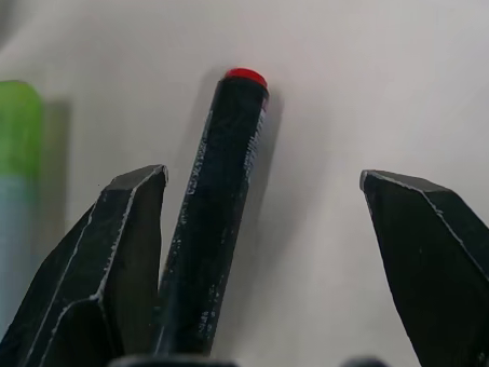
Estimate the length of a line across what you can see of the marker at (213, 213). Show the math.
Real span ≈ 1.9 cm
Edge pixels: (182, 206), (240, 219)
Span in the image = √((240 - 182)² + (219 - 206)²) = 59 px
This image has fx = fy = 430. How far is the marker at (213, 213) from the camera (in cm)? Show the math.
Depth = focal length · real span / span in the image = 430 · 1.9 / 59 = 13.8 cm
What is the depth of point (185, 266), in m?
0.12
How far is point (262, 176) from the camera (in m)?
0.15
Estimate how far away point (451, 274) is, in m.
0.07
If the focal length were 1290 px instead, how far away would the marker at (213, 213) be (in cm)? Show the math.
Depth = focal length · real span / span in the image = 1290 · 1.9 / 59 = 41.5 cm
